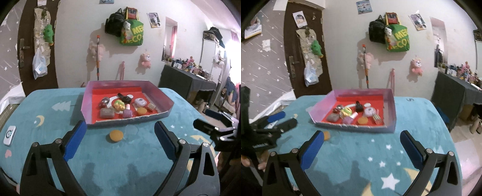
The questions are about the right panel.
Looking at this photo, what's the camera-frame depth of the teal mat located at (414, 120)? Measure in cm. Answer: around 31.4 cm
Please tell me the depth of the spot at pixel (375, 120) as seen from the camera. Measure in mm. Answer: around 318 mm
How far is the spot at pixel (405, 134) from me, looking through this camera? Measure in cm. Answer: around 9.2 cm
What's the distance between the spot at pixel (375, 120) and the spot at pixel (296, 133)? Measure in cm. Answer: around 33.5 cm
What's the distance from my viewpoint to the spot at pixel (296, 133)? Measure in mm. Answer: around 311 mm
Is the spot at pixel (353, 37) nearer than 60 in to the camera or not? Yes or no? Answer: yes
